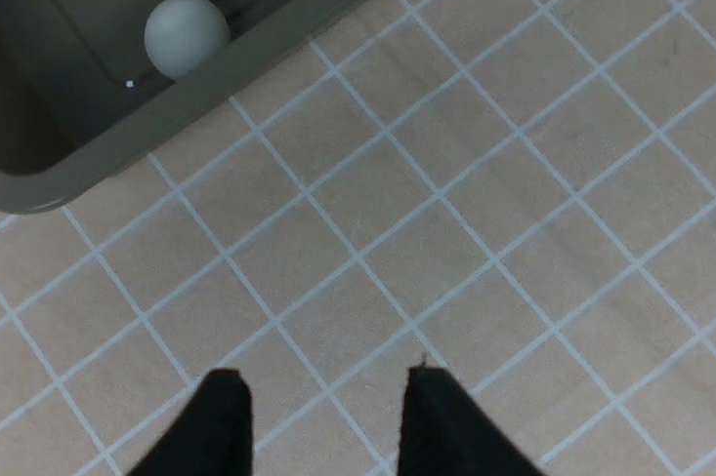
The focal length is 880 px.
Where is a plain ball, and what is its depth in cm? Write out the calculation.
Position in the image: (188, 28)
Edge pixels: (148, 57), (216, 7)
Apparent span = sqrt((216 - 148)^2 + (57 - 7)^2) = 84 px
Real span ≈ 3.9 cm
Distance from the camera = focal length * real span / apparent span = 880 * 3.9 / 84 = 40.9 cm
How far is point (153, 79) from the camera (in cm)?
43.2
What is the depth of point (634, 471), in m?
0.375
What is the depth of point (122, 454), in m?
0.396
